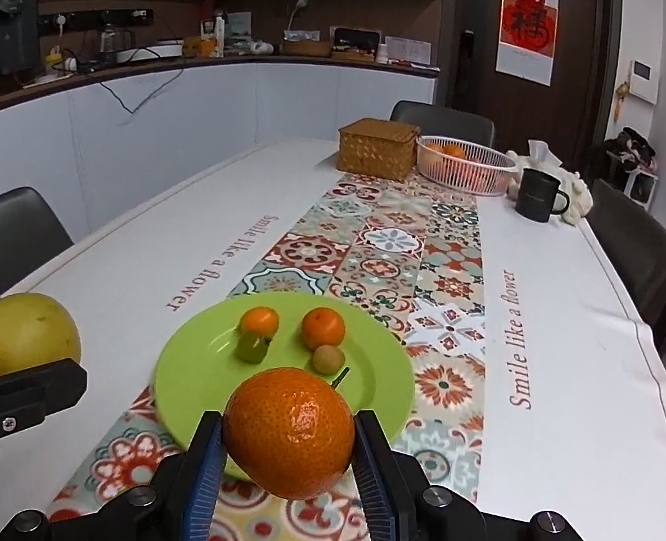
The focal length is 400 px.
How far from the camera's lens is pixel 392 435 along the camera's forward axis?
0.887 ft

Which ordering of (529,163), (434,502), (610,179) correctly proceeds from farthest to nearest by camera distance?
(610,179) > (529,163) > (434,502)

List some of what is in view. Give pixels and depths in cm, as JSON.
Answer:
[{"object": "plate", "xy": [193, 368], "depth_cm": 32.0}]

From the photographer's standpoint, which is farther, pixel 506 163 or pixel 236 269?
pixel 506 163

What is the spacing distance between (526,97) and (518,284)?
193.6cm

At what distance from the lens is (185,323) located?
354 millimetres

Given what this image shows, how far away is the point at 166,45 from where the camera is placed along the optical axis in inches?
46.24

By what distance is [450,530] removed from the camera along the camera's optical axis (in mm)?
63

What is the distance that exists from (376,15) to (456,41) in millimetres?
444

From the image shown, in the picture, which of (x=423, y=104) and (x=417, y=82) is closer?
(x=423, y=104)

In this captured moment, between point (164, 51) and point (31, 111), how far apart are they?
57.0cm

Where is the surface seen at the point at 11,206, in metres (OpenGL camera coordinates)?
(-0.485, 0.117, -0.459)

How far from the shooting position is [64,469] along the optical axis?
0.22 meters

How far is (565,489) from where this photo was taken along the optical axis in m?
0.25

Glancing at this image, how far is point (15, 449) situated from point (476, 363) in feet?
1.43

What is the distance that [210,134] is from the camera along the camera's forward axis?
158.9 cm

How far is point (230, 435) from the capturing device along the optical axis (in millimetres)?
98

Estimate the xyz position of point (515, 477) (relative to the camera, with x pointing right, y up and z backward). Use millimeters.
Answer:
(152, -159, -263)
